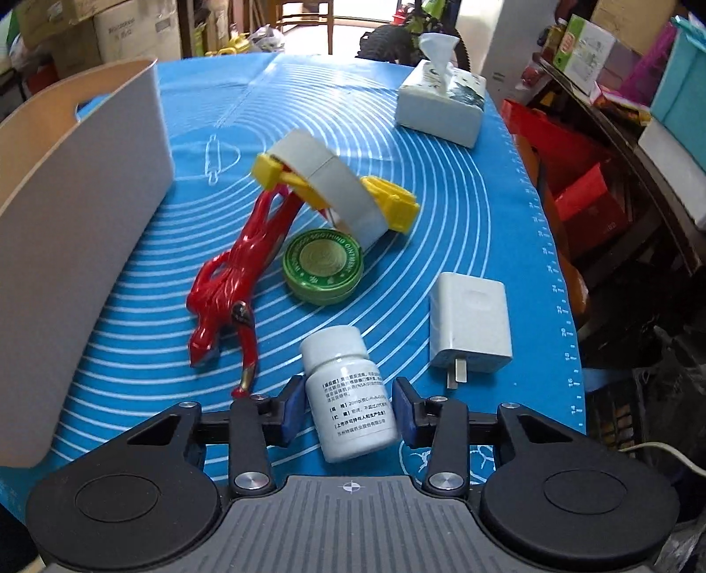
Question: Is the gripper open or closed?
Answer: Partly open

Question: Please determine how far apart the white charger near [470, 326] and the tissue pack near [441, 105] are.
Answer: 0.241m.

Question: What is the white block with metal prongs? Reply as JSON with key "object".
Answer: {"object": "charger"}

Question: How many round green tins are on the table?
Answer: Just one

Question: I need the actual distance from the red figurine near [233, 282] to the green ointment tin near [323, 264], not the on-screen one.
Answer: 0.053m.

